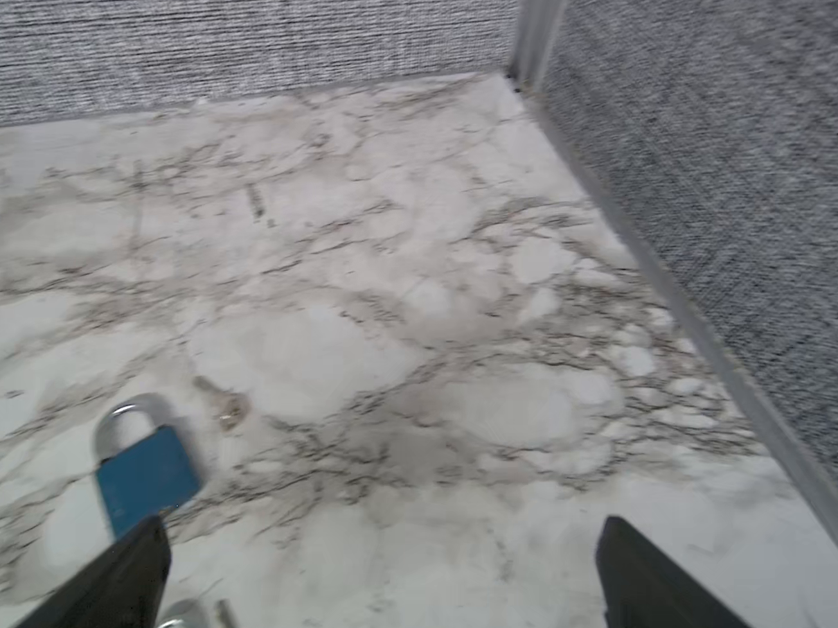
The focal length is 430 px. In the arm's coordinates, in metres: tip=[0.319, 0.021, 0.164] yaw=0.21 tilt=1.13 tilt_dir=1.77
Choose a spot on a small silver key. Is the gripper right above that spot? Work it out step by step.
Small silver key: pixel (225, 404)
Going straight down, the gripper lands at: (376, 606)
Gap right in the image ≈ -0.096 m
Gap up in the image ≈ 0.099 m
Image right, in the arm's axes = (cos(yaw), sin(yaw)) = (cos(0.21), sin(0.21)) = (0.978, 0.208)
Image up, in the arm's axes = (-sin(yaw), cos(yaw)) = (-0.208, 0.978)
Move = gap right × image right + gap up × image up = -0.096 × (0.978, 0.208) + 0.099 × (-0.208, 0.978) = (-0.114, 0.077) m
New position = tip + move = (0.319, 0.021) + (-0.114, 0.077) = (0.205, 0.098) m
Length of the move = √((-0.114)² + 0.077²) = 0.138 m
Lined up (within 0.02 m)? 0.138 ≥ 0.02, so no
